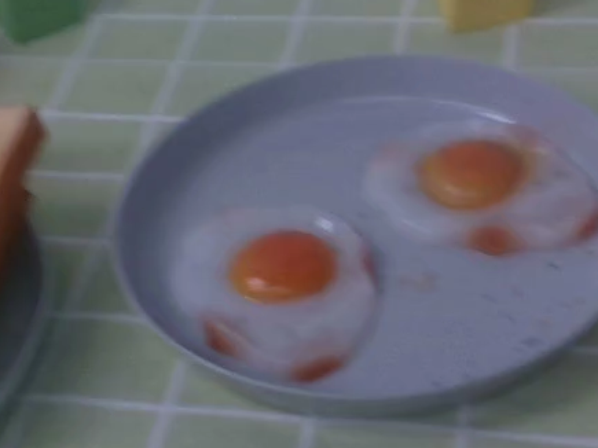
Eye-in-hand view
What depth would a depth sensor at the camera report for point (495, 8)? 0.557 meters
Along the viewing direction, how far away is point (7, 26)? 0.586 meters
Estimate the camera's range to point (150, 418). 0.400 meters
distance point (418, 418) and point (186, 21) 0.267 meters
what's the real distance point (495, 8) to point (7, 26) 0.224 meters
